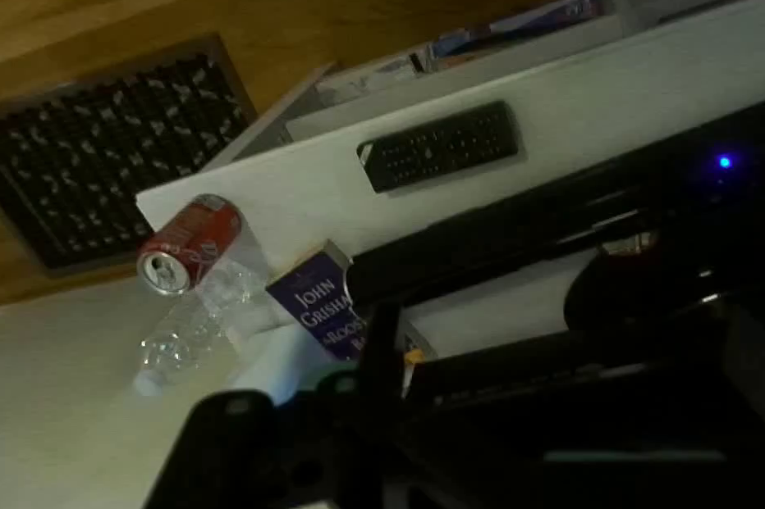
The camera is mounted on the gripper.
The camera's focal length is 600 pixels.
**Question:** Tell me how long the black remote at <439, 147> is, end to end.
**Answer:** That's around 16.6 centimetres.

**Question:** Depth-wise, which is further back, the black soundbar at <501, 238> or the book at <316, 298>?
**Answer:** It would be the book.

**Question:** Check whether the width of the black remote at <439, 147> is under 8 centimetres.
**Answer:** Yes.

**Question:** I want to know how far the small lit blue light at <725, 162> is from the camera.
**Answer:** It's roughly 52.9 centimetres from the lens.

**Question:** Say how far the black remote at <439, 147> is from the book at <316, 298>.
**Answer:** roughly 26.0 centimetres

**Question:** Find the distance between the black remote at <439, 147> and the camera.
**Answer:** That's 61.1 centimetres.

